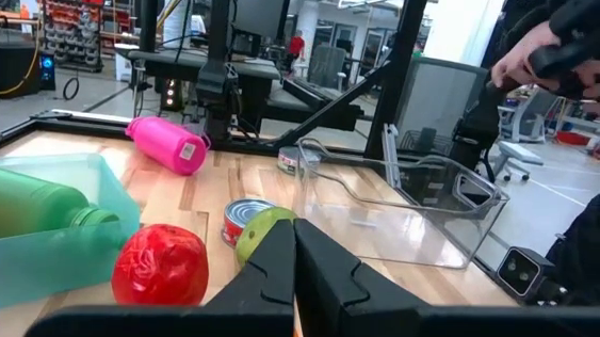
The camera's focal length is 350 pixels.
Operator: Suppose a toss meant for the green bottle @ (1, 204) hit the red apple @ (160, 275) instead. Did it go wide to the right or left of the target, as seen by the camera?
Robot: right
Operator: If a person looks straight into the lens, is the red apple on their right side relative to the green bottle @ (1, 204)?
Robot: no
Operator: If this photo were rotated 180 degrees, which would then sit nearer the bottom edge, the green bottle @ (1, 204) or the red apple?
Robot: the green bottle
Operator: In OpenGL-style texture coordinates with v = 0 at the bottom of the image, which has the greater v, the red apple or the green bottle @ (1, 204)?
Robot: the green bottle
